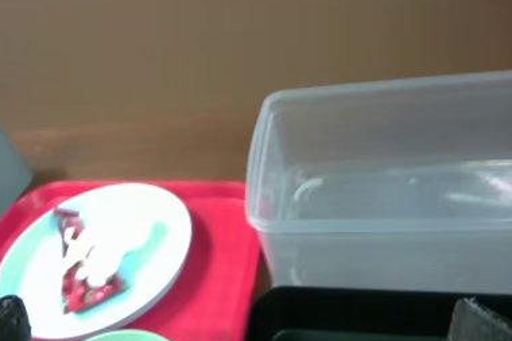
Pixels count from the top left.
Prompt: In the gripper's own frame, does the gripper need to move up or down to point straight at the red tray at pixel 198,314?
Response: down

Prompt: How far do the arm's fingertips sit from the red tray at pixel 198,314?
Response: 27.7cm

